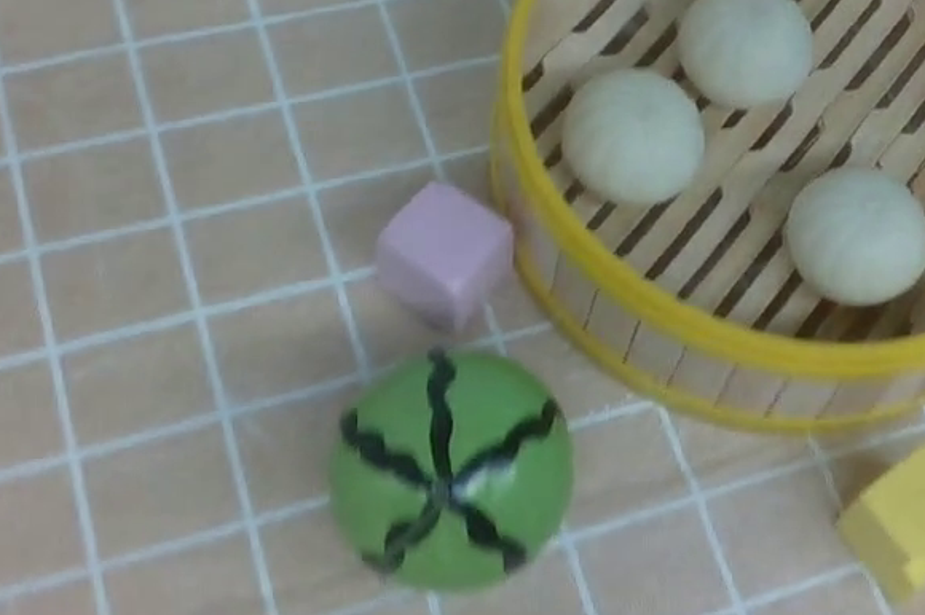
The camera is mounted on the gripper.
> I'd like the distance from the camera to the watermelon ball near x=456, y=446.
0.417 m, roughly.
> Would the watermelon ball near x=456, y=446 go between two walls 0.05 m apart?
nope
